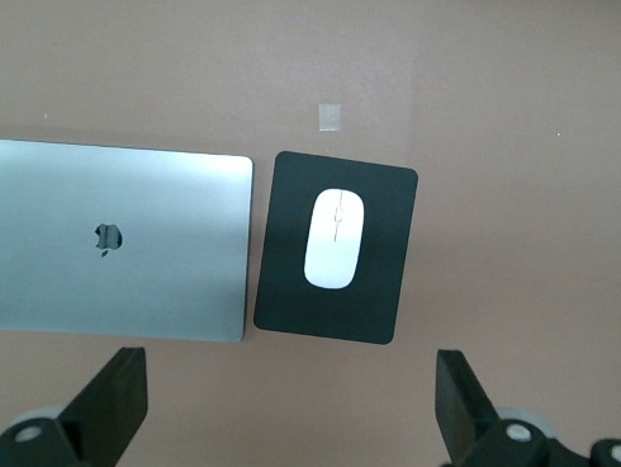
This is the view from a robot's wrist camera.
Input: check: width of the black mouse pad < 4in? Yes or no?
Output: no
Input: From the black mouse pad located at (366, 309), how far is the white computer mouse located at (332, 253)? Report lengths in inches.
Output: 3.0in
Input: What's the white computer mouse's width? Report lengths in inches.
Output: 2.3in
